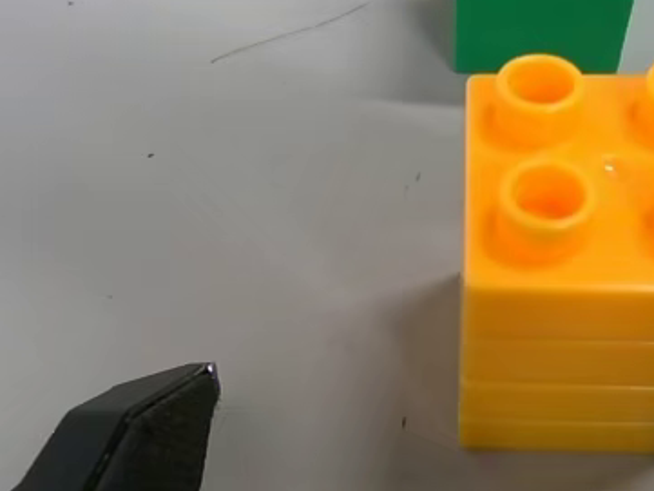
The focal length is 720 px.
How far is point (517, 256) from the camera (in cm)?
6.9
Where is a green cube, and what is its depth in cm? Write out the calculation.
Pixel: (504, 20)
Endpoints: (455, 26), (624, 36)
Size in the image = sqrt((624 - 455)**2 + (36 - 26)**2) = 169 px
Physical size ~ 2.9 cm
Depth = focal length * physical size / size in the image = 720 * 2.9 / 169 = 12.4 cm
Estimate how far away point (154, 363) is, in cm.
10.4
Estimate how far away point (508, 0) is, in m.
0.120
